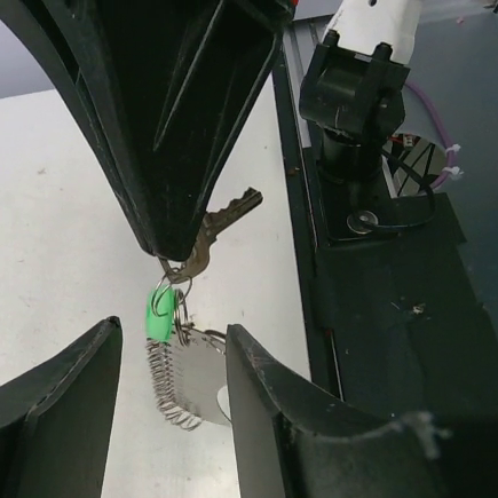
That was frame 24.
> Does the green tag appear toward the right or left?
left
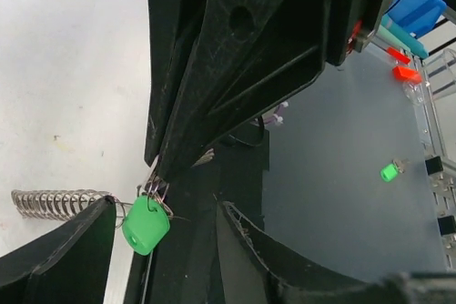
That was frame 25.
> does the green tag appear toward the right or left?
left
